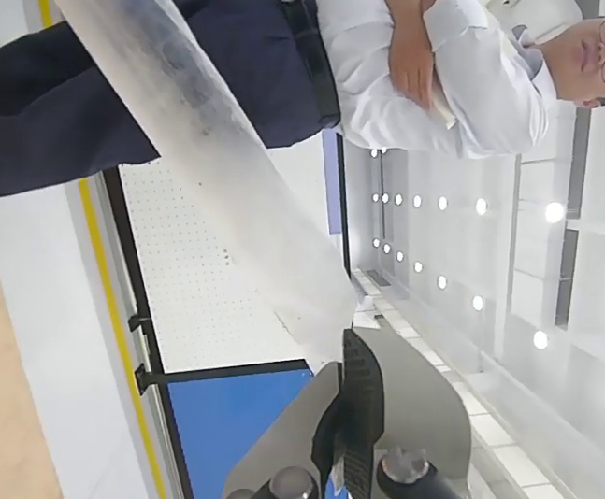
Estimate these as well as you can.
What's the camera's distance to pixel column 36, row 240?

166.5 cm

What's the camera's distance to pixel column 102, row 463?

182.9 cm

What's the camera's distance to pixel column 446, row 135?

85.9 cm

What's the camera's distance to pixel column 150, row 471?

226.3 cm

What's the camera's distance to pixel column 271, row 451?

8.8 cm

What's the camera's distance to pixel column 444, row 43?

78.9 cm

